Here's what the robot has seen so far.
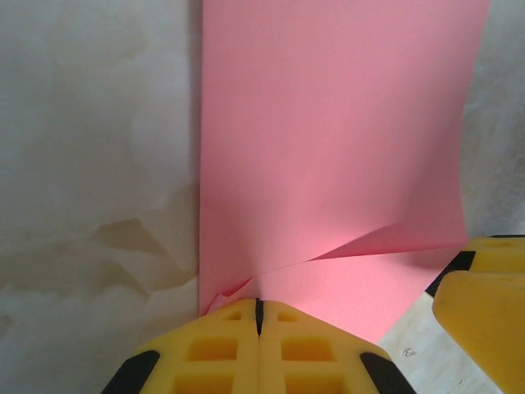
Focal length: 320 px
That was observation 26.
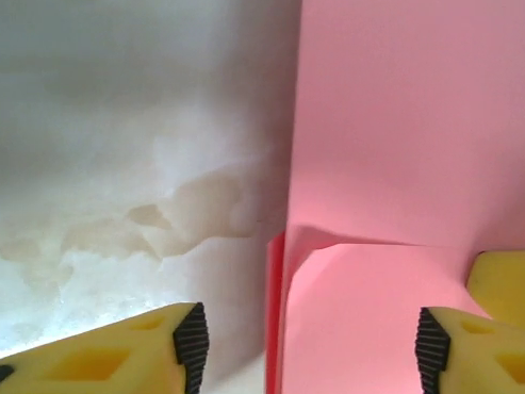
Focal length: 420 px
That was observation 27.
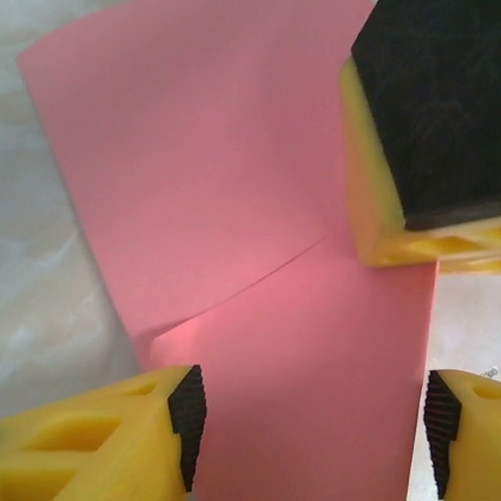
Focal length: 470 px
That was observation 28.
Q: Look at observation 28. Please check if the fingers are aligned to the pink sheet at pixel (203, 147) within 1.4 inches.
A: no
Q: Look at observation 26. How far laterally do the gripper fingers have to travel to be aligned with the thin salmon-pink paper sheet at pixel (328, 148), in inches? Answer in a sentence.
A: The lateral move that lines the hand up with the thin salmon-pink paper sheet at pixel (328, 148) is 0.8 inches right.
